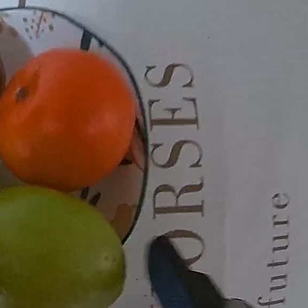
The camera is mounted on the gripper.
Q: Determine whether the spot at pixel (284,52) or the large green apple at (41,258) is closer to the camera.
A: The large green apple at (41,258) is closest.
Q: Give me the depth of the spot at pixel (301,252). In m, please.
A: The camera is 0.18 m from the spot at pixel (301,252).
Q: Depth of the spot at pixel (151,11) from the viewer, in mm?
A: Somewhere near 196 mm.
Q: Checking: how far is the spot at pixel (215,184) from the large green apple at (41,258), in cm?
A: Around 11 cm.
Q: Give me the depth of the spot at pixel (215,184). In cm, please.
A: Looks like 18 cm.
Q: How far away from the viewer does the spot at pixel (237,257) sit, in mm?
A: It's 175 mm away.
